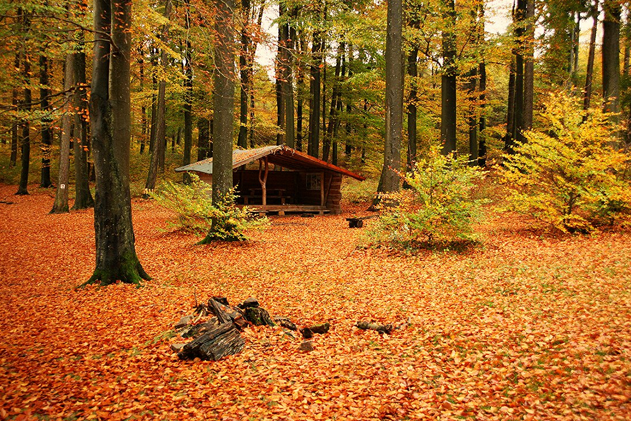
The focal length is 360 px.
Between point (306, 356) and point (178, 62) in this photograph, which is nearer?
point (306, 356)

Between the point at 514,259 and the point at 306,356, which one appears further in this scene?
the point at 514,259

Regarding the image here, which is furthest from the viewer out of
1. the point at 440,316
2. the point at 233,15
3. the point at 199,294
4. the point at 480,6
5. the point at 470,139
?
the point at 470,139

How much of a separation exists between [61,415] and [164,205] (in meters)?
8.79

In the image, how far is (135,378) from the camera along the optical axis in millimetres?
3504

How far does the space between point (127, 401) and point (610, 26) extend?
48.9 ft

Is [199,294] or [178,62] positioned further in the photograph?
[178,62]

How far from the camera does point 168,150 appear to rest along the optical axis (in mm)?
28394

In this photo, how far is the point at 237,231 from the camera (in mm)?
9647

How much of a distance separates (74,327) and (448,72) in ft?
43.7

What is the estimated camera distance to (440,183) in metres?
7.99

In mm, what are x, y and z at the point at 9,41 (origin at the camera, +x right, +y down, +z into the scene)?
(-5290, -2912, 5887)

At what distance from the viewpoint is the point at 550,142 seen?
831 centimetres

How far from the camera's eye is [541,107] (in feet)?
67.4

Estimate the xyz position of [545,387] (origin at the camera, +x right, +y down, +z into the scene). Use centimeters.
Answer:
(194, 149, 325)

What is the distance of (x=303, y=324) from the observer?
5.01 metres

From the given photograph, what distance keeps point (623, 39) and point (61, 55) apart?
946 inches

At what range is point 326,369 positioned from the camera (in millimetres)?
3898

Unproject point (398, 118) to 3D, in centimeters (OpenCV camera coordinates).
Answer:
(246, -274, 1089)

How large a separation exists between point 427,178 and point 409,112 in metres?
10.5

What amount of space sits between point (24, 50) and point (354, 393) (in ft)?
23.8

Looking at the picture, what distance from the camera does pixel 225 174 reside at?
9527mm

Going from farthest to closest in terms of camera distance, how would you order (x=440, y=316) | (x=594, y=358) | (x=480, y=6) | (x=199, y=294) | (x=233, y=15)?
(x=480, y=6) → (x=233, y=15) → (x=199, y=294) → (x=440, y=316) → (x=594, y=358)
